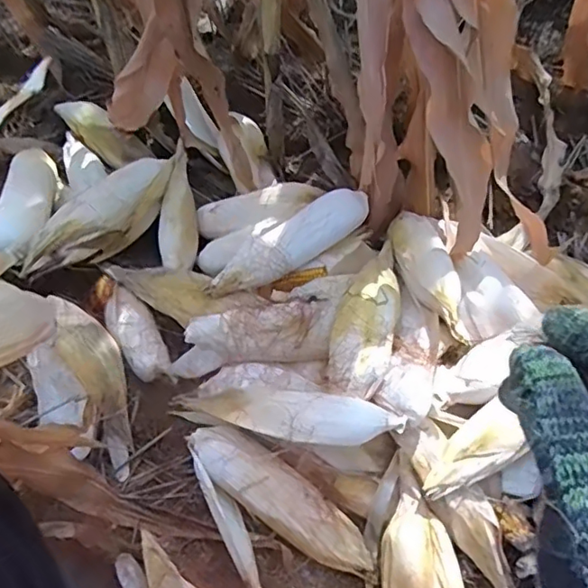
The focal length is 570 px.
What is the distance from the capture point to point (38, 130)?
116.6 centimetres

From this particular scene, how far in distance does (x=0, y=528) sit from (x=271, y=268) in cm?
47.9

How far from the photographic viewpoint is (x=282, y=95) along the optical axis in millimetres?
891

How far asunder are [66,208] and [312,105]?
21.03 inches

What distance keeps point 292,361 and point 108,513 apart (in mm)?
293

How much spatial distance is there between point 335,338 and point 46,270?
424 mm

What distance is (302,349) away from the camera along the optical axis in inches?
27.93

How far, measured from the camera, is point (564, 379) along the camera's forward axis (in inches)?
8.31

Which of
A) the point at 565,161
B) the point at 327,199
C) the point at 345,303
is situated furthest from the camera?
the point at 565,161

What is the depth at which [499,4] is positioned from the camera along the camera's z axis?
602 millimetres

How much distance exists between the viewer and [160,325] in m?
0.812

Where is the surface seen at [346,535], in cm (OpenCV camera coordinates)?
(6.1, 27.8, 65.9)

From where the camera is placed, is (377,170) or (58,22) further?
(58,22)

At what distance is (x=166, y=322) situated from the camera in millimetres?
811

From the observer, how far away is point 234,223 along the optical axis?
898 millimetres

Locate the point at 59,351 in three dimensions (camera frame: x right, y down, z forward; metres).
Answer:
(-0.298, 0.073, 0.724)

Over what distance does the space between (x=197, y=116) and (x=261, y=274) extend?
1.414 feet

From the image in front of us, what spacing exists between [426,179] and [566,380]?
0.653 metres

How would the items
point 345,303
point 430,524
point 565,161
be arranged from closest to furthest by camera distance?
point 430,524 < point 345,303 < point 565,161

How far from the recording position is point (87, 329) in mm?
765

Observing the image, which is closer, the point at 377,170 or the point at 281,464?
the point at 281,464

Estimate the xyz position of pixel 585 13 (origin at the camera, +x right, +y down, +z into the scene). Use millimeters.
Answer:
(539, -517, 1054)
